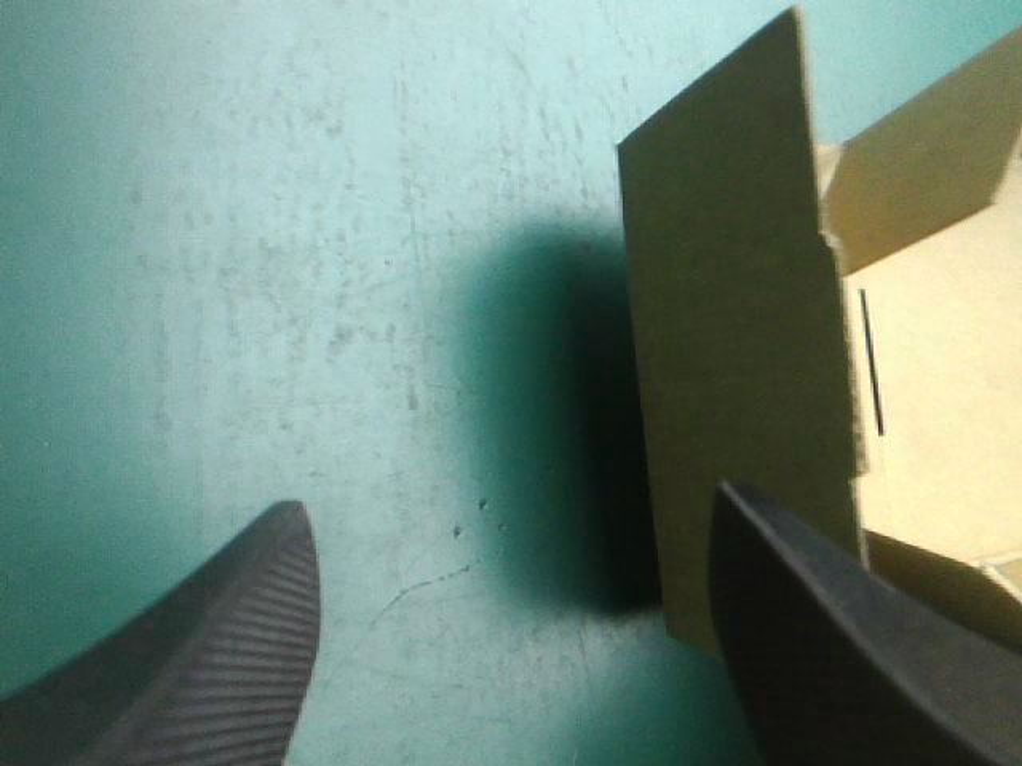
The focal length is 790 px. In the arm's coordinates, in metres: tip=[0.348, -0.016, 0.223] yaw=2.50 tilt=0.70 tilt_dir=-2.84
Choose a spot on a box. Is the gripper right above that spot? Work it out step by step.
Box: at (827, 294)
Going straight down, the gripper lands at: (310, 528)
Error right in the image ≈ 0.091 m
Error up in the image ≈ 0.053 m
Image right, in the arm's axes = (cos(yaw), sin(yaw)) = (cos(2.50), sin(2.50)) = (-0.801, 0.598)
Image up, in the arm's axes = (-sin(yaw), cos(yaw)) = (-0.598, -0.801)
Move = error right * image right + error up * image up = 0.091 * (-0.801, 0.598) + 0.053 * (-0.598, -0.801) = (-0.105, 0.012) m
Target = tip + move = (0.348, -0.016) + (-0.105, 0.012) = (0.243, -0.004) m
Distance to move = sqrt((-0.105)^2 + 0.012^2) = 0.106 m
Lined up (within 0.02 m)? 0.106 >= 0.02, so no
